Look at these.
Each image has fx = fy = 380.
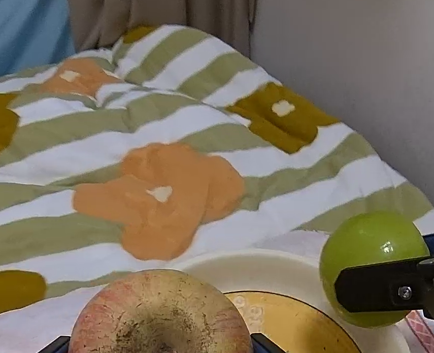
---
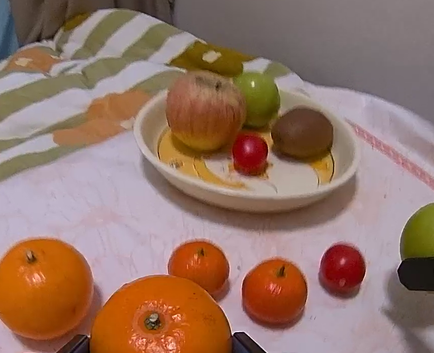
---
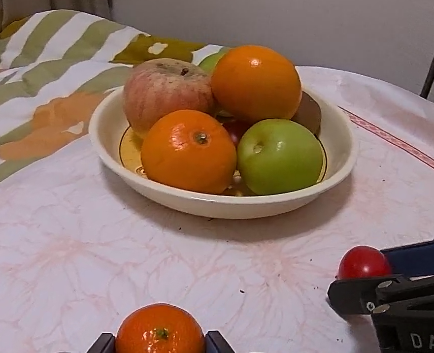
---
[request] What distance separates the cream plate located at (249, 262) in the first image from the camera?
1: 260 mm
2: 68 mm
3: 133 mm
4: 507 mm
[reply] 1
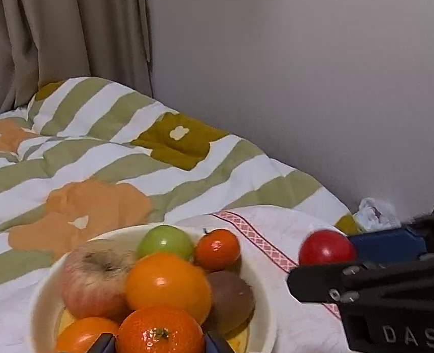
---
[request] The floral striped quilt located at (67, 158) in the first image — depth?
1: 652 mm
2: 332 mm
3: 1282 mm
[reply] 1
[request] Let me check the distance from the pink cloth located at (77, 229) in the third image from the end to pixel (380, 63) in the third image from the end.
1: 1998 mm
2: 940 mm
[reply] 2
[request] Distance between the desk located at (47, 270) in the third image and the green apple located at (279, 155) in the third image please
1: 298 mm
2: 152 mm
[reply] 2
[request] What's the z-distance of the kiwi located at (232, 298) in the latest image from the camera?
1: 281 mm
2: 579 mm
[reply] 1
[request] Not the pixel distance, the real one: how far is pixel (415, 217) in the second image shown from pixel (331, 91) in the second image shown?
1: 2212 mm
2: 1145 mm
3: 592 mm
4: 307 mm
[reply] 4
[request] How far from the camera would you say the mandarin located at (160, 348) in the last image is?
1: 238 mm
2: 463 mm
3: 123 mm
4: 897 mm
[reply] 3
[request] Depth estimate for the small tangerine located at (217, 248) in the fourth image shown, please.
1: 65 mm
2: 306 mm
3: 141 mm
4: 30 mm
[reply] 2
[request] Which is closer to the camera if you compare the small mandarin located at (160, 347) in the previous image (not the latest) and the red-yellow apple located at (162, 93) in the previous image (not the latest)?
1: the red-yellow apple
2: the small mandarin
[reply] 2
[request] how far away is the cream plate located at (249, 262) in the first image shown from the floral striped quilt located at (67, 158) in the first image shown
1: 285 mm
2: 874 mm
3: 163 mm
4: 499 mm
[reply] 4
